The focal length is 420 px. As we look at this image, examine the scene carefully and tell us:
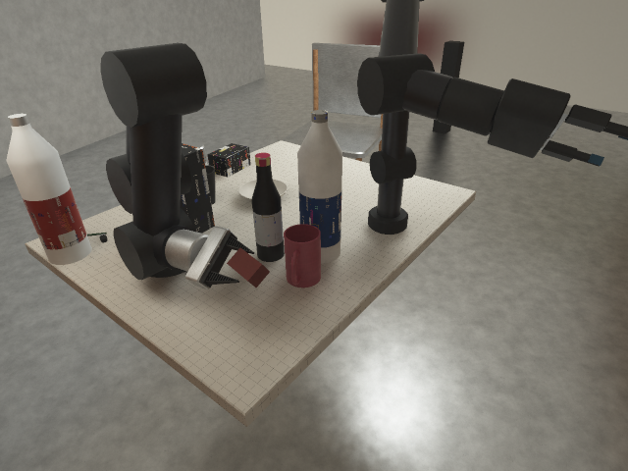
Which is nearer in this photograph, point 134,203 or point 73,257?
point 134,203

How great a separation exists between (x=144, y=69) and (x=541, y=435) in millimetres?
1355

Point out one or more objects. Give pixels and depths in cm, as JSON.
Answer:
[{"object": "bottle", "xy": [46, 193], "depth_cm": 82.5}, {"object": "box", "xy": [230, 159], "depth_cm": 128.0}, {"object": "block", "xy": [248, 267], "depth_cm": 66.8}]

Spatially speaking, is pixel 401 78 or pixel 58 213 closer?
pixel 401 78

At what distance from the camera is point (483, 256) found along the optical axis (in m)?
1.973

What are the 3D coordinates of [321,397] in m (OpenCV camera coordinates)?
(0.023, 0.514, 1.324)

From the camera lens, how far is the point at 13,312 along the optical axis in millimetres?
1689

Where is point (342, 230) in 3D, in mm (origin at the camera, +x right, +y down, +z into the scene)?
(70, -13, 1014)

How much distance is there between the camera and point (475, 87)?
1.686ft

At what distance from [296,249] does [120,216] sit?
0.570m

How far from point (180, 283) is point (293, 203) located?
40.6 centimetres

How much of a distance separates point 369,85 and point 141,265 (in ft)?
1.630

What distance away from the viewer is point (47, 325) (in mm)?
1623

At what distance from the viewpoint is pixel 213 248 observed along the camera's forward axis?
716mm

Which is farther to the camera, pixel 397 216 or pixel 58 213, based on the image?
pixel 397 216

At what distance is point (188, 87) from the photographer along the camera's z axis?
0.645 meters

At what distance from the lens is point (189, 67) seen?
641 millimetres

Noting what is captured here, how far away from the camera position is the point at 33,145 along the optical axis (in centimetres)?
79.2
